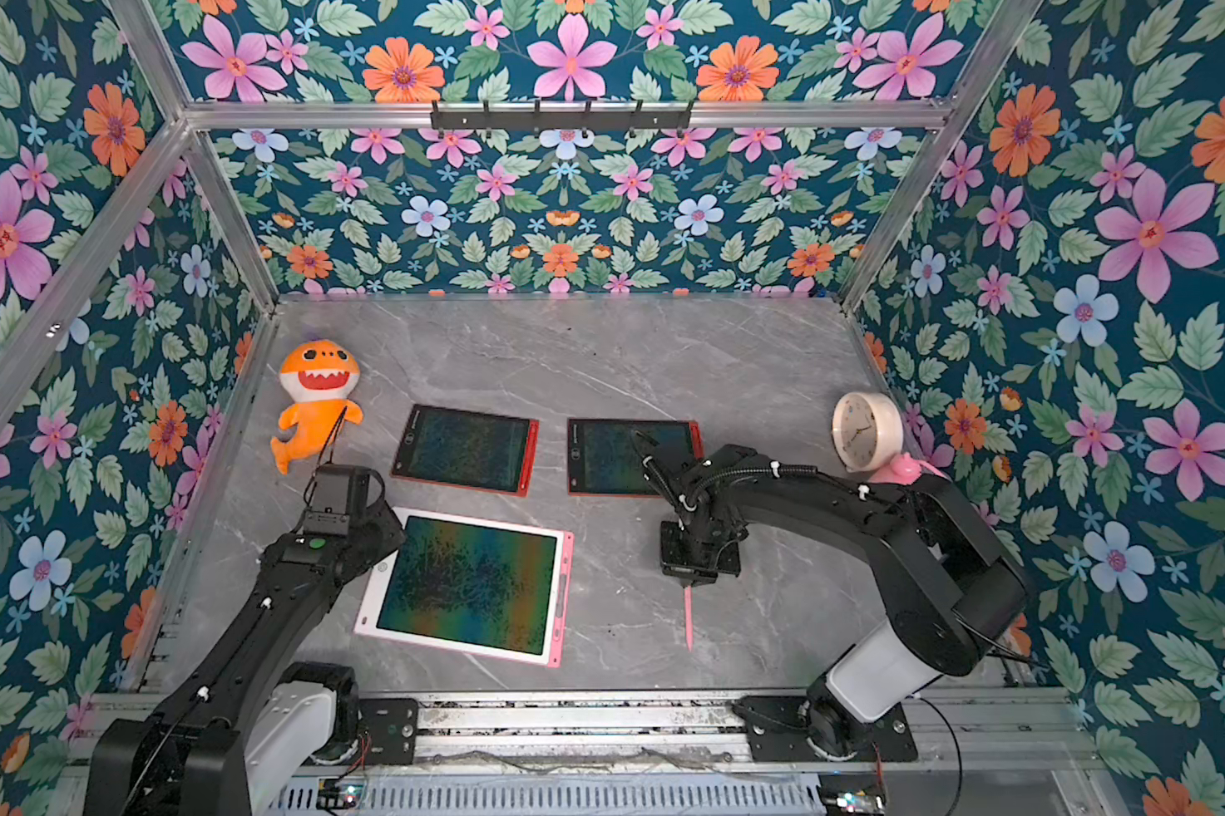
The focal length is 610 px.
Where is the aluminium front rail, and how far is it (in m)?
(456, 729), 0.767 m
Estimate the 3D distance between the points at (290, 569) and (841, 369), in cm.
97.9
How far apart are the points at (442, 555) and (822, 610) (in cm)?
54.4
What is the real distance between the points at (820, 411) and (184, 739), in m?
1.00
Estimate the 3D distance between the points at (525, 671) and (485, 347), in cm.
56.0
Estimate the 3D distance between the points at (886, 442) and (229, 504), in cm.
100.7
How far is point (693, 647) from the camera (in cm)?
81.8
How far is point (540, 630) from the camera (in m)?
0.83
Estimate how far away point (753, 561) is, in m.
0.89
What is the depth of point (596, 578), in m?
0.88
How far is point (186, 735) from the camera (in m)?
0.42
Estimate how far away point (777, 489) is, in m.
0.60
